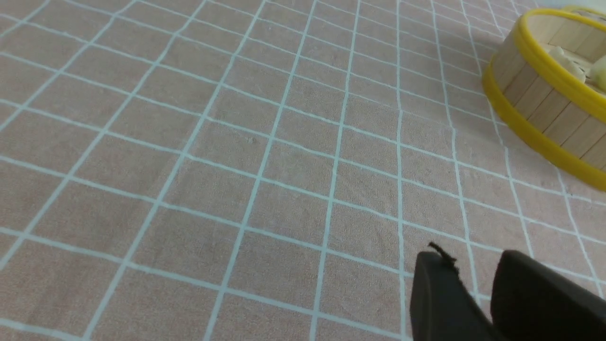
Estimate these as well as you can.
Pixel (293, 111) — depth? Looks like 32.2 centimetres.
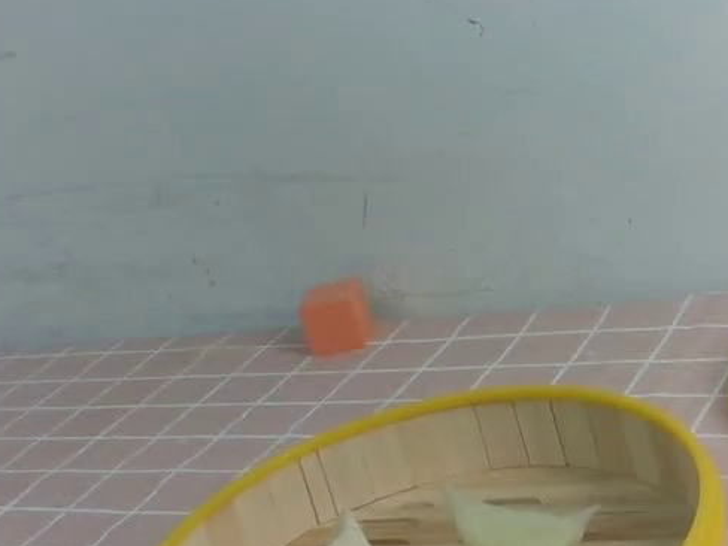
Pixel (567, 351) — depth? Looks like 75.4 centimetres.
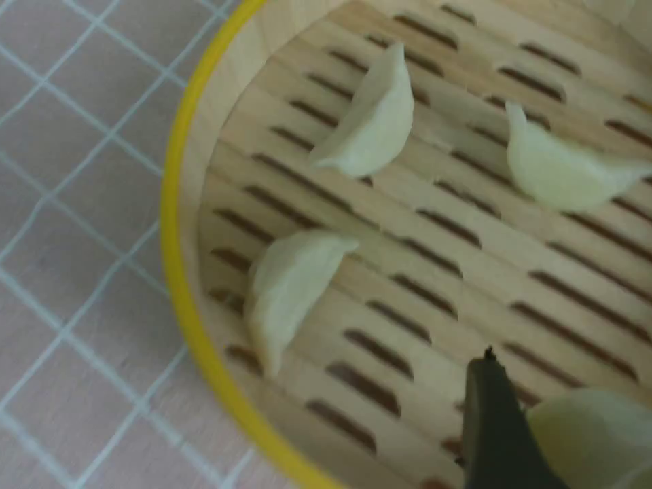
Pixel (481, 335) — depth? Looks like 22.6 centimetres.
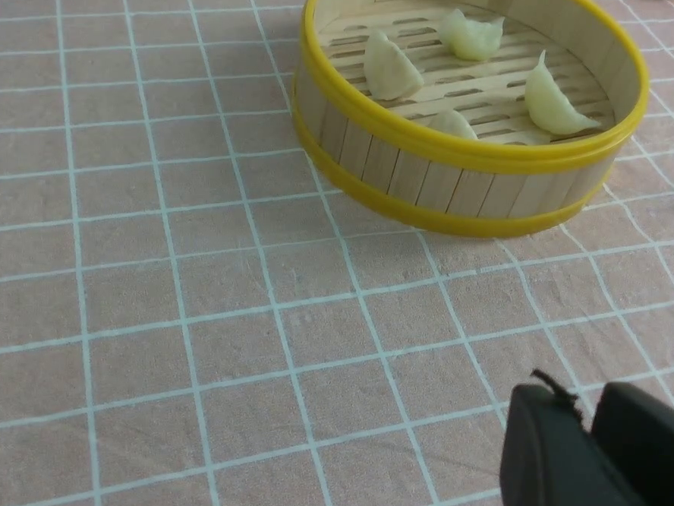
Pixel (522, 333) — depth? Looks like 37.7 centimetres.
